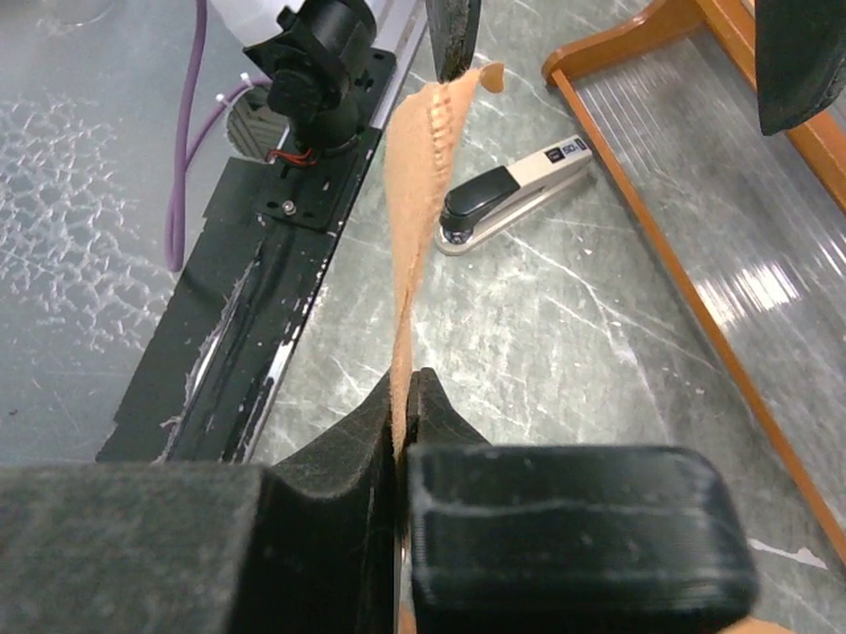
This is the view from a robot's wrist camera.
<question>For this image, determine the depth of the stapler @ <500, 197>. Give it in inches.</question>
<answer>16.1 in</answer>
